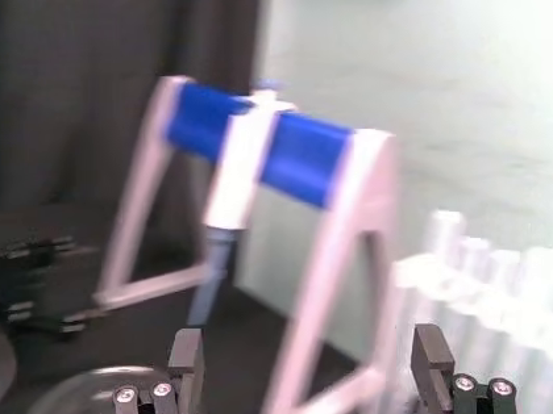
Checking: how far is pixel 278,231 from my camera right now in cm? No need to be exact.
105cm
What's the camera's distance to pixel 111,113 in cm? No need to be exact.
88cm
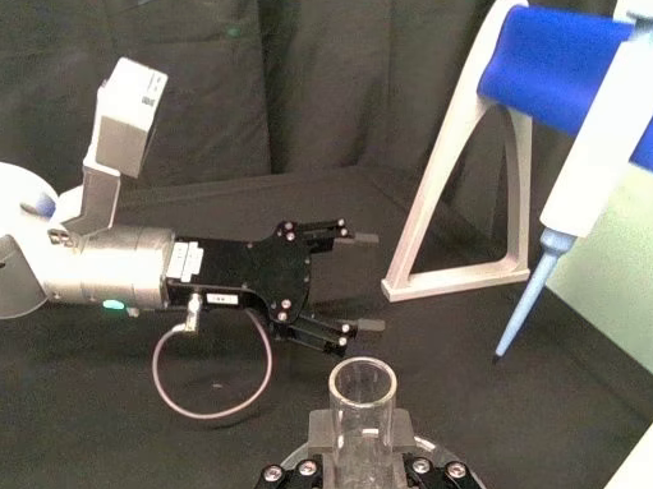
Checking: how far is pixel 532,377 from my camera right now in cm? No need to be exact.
43cm
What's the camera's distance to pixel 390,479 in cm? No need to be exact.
14cm
